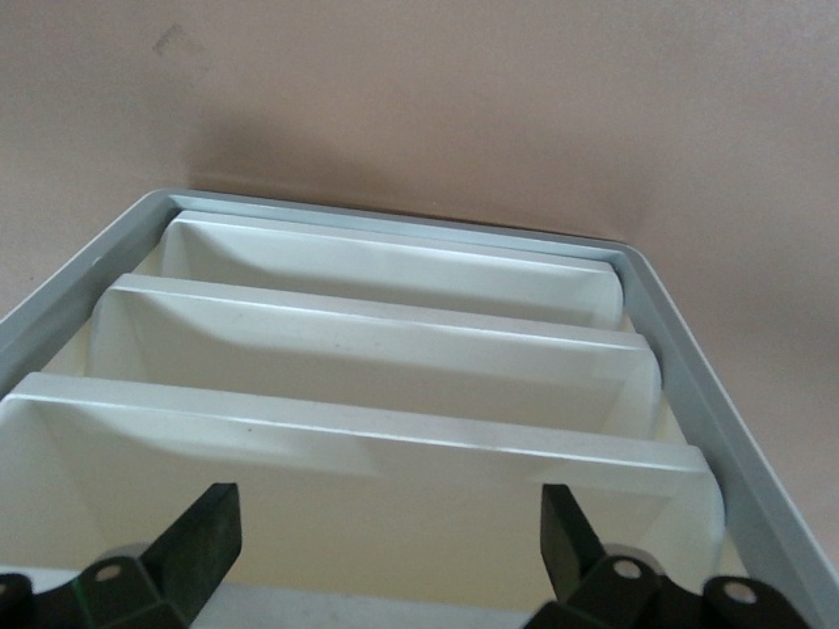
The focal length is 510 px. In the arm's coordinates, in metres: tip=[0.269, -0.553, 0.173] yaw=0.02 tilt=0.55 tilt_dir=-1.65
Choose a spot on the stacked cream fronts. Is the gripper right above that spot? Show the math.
Stacked cream fronts: at (379, 359)
Where the gripper would land: (398, 455)
Error right in the picture ≈ -0.016 m
Error up in the picture ≈ -0.015 m, after correcting for the viewing angle (in raw pixels, the point is above the landing spot)
Picture right, in the arm's axes = (cos(yaw), sin(yaw)) = (cos(0.02), sin(0.02)) = (1.000, 0.020)
Picture up, in the arm's axes = (-sin(yaw), cos(yaw)) = (-0.020, 1.000)
Move = error right × picture right + error up × picture up = -0.016 × (1.000, 0.020) + (-0.015) × (-0.020, 1.000) = (-0.016, -0.015) m
Target = tip + move = (0.269, -0.553) + (-0.016, -0.015) = (0.253, -0.568) m
Length of the move = √((-0.016)² + (-0.015)²) = 0.022 m
Lined up (within 0.02 m)? 0.022 ≥ 0.02, so no
